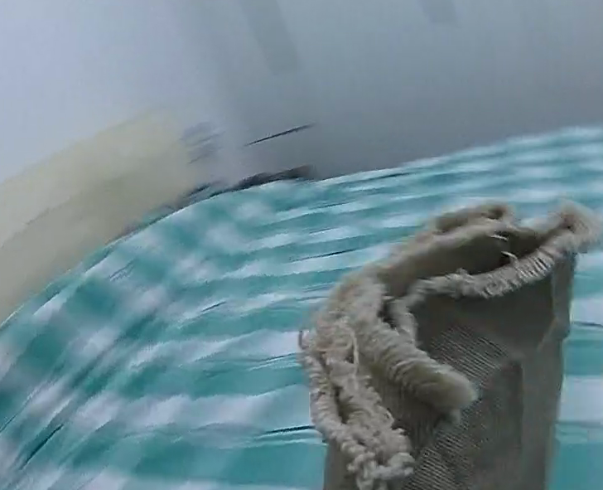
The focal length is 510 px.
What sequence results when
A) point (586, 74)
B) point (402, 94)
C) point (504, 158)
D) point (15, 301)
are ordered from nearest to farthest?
point (15, 301) → point (504, 158) → point (586, 74) → point (402, 94)

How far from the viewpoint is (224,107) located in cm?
259.0

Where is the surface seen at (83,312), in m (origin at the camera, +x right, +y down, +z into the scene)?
(-0.493, 0.129, 1.075)

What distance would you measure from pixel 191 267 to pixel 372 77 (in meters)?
1.432

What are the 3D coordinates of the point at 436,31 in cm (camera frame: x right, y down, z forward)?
(56.5, -98.1, 209.5)

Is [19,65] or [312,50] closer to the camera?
[19,65]

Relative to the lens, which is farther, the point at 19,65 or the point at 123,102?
the point at 123,102

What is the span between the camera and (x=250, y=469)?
588mm

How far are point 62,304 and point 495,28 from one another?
6.428ft

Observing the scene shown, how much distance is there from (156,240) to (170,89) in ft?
3.840

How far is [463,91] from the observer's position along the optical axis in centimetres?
216.1

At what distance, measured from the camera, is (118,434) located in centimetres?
78.6

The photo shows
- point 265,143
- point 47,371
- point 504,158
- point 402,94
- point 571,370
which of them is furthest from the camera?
point 265,143

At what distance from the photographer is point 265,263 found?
1.274 meters

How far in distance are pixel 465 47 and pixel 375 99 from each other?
49.5 centimetres

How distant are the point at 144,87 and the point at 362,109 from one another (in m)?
0.999

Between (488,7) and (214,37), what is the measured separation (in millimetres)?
1339

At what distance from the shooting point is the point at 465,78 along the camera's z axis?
6.993 ft

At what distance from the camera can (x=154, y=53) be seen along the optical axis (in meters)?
2.198

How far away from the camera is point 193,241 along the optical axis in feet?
4.577

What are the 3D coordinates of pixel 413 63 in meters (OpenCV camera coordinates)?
(0.482, -0.849, 2.197)

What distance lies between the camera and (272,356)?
2.714 feet

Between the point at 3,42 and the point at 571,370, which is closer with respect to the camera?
the point at 571,370
